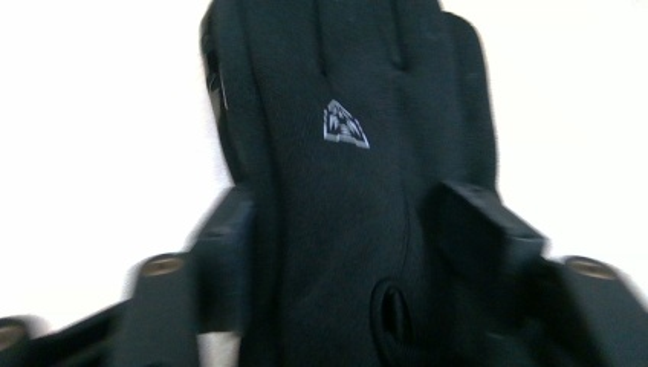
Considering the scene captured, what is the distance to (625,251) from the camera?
0.119 metres

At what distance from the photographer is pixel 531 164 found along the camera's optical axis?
12.9cm

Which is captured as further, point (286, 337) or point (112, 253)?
point (112, 253)

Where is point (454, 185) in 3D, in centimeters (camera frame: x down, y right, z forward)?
(0.1, 3.7, 9.4)

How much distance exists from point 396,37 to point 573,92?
0.084 m

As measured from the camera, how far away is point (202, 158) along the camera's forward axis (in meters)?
0.120

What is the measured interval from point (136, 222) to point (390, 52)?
0.347ft

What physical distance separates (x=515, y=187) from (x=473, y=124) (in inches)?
1.22

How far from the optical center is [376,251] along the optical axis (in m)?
0.090

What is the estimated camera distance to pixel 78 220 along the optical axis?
0.110m

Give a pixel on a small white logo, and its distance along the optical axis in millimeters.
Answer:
[346,127], 101 millimeters

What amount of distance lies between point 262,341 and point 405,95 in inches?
3.38

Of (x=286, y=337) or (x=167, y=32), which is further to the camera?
(x=167, y=32)

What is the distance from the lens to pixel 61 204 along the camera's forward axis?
0.366 ft

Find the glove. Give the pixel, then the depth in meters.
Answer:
[336, 199], 0.093 meters

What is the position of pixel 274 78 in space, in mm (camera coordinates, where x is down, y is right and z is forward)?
(-33, -16, 104)

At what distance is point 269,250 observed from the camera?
9.0 centimetres

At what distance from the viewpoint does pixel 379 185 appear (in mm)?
96

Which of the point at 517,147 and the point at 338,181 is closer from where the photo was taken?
the point at 338,181
